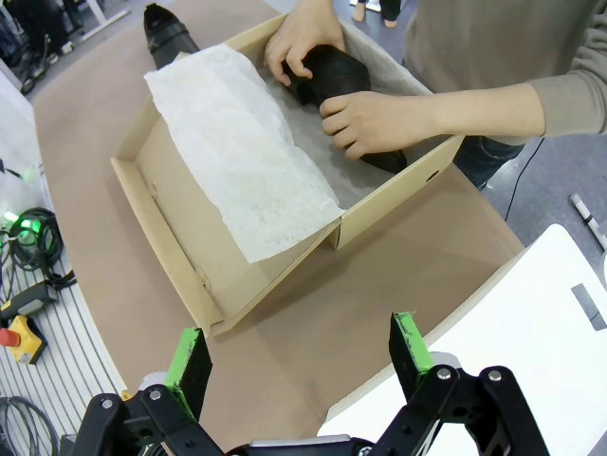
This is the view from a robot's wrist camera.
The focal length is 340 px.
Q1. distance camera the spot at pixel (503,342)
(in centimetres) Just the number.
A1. 39

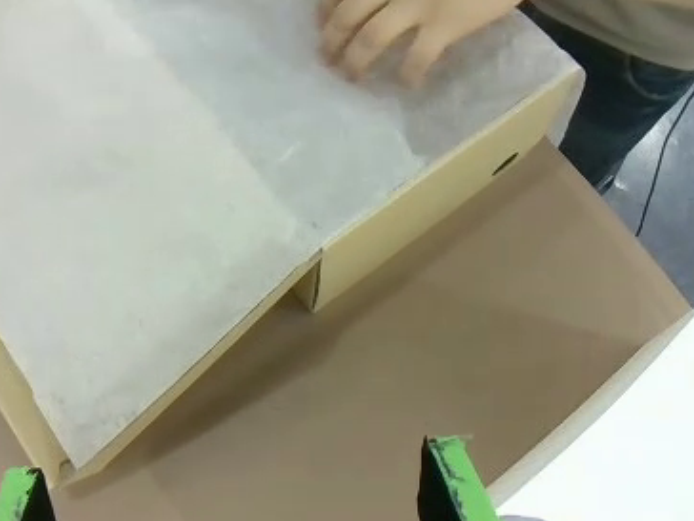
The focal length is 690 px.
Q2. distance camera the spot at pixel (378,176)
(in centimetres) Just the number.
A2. 42

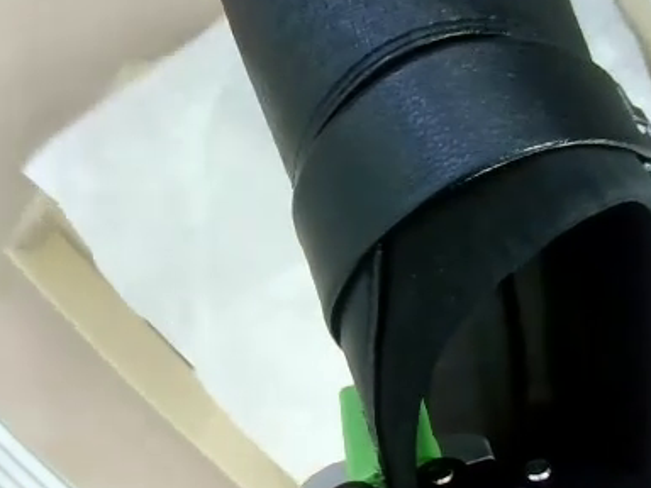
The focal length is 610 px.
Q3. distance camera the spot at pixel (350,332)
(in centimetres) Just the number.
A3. 10

